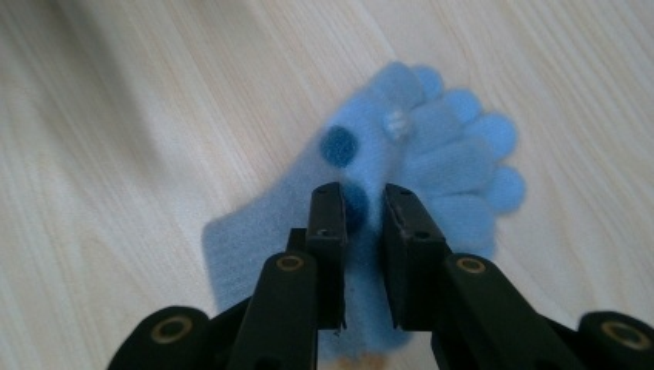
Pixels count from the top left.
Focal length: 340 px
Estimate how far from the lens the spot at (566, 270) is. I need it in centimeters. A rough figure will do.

That's 14 centimeters.

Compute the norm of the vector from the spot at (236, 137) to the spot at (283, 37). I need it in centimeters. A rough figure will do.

My estimate is 5 centimeters.

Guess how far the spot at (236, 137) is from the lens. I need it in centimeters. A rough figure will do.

Approximately 15 centimeters.

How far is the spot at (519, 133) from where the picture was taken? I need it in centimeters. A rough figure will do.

Roughly 15 centimeters from the viewpoint.

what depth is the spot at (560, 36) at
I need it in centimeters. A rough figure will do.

Depth: 16 centimeters.

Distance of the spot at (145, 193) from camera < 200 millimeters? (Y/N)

Y

